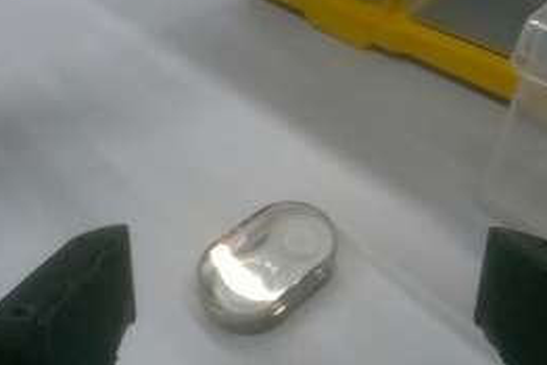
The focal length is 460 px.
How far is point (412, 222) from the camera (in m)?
0.212
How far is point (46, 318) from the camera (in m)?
0.064
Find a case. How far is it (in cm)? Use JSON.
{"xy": [268, 263], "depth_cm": 18.2}
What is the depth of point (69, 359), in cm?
7.0
